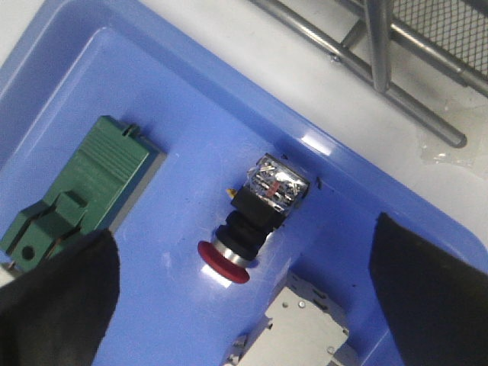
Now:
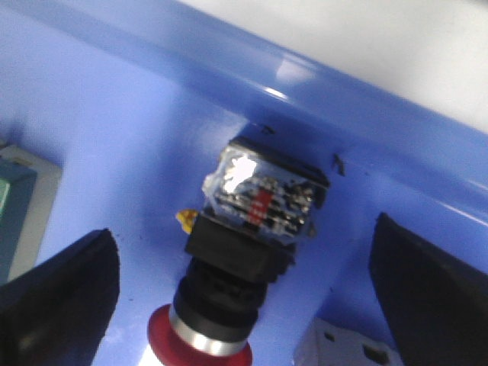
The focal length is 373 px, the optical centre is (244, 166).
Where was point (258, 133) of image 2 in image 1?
[279, 157]
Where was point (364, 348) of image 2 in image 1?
[313, 290]
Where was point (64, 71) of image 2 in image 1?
[183, 103]
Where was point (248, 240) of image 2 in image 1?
[264, 204]
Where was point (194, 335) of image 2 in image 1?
[225, 249]
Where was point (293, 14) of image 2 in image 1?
[310, 101]
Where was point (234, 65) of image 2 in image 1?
[276, 118]
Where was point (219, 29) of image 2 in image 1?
[273, 101]
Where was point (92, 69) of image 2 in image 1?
[199, 105]
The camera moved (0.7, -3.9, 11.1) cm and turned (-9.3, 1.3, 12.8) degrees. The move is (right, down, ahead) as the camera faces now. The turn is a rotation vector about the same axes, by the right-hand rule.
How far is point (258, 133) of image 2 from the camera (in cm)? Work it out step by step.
Match in image 1: (279, 157)
Lens distortion: small
With the camera's turn undone = (279, 157) rotated by (9.3, -1.3, -12.8) degrees = (261, 89)
Disparity in y = 89 - 133 = -44 px
Pixels from centre = 89 - 166 = -77 px
Depth = (focal length × move down - pixels from centre × move ahead) / disparity = (373 × (-3.9) - (-77) × 11.1) / (-44) = (-1454.7 - (-854.7)) / (-44) = -600 / (-44) = 13.6 cm
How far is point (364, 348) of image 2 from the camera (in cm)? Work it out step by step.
Match in image 1: (313, 290)
Lens distortion: small
With the camera's turn undone = (313, 290) rotated by (9.3, -1.3, -12.8) degrees = (320, 209)
Disparity in y = 209 - 348 = -139 px
Pixels from centre = 209 - 166 = 43 px
Depth = (focal length × move down - pixels from centre × move ahead) / disparity = (373 × (-3.9) - 43 × 11.1) / (-139) = (-1454.7 - 477.3) / (-139) = -1932 / (-139) = 13.9 cm
